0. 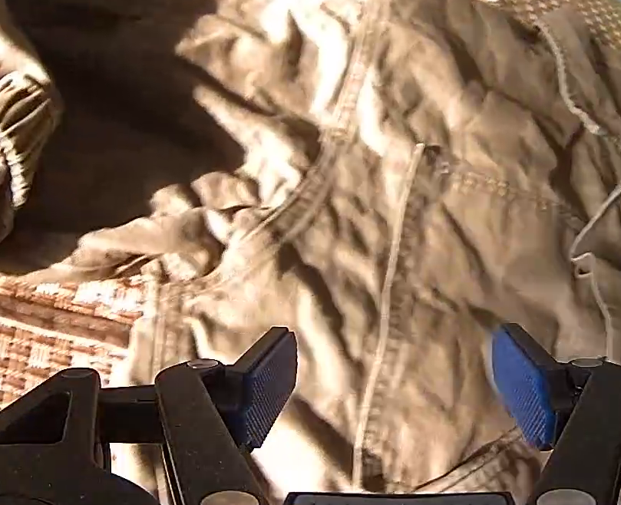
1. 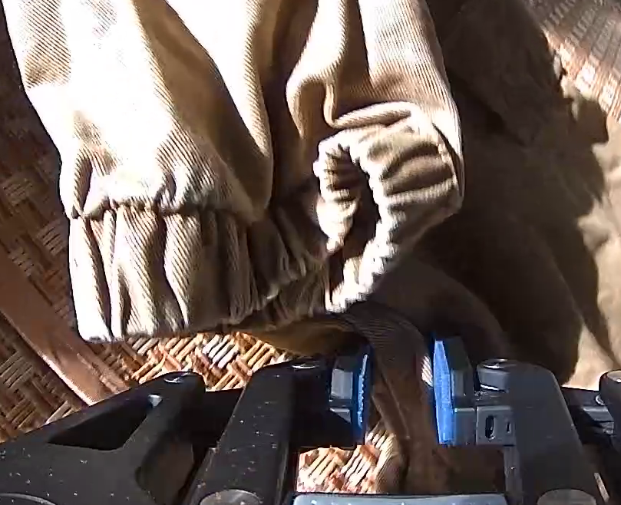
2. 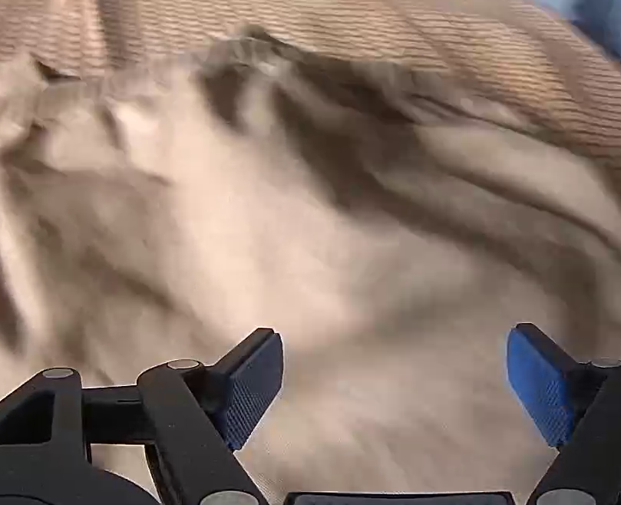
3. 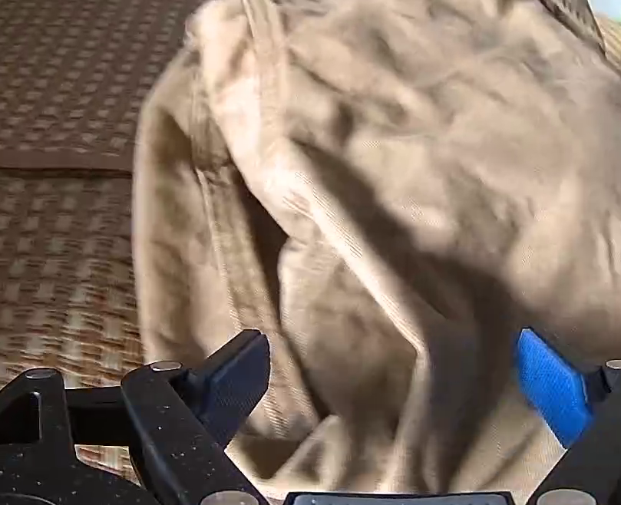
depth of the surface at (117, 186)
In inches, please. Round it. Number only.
12
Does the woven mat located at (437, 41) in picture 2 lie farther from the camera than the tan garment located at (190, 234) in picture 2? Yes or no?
yes
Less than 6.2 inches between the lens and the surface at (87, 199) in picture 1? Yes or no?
yes
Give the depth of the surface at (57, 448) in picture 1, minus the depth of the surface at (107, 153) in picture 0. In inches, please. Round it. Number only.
-7
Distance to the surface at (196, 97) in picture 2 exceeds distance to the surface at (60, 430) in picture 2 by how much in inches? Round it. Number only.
7
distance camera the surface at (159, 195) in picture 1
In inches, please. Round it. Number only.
4
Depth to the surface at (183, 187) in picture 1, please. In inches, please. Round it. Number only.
4
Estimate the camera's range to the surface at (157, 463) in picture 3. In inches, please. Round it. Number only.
3
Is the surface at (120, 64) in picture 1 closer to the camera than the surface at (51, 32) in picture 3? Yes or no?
yes
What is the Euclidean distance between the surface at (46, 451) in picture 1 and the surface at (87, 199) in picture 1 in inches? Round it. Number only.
2
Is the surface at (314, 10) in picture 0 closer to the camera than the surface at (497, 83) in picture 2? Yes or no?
yes
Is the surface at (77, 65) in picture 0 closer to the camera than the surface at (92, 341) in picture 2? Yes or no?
no
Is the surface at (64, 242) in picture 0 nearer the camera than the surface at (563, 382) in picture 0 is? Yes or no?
no
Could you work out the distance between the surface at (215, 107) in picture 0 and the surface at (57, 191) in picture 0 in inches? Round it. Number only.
3
